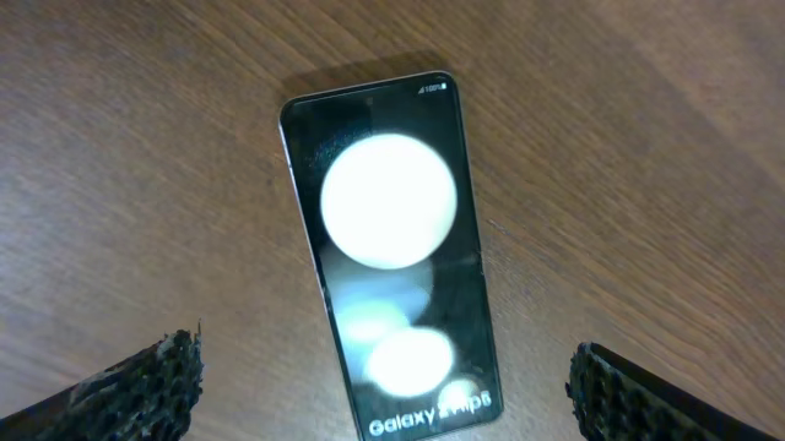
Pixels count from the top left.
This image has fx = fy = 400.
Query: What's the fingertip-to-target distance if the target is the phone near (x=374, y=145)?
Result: 10.8 cm.
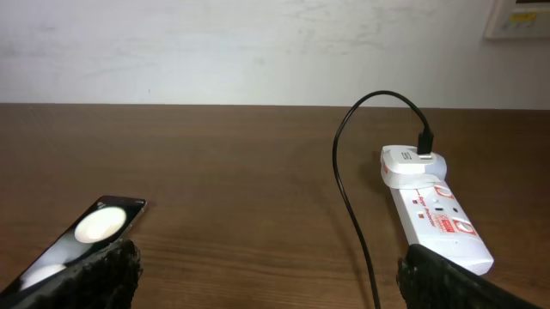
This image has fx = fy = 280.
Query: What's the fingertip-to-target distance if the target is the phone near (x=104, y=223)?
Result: 32.1 cm.
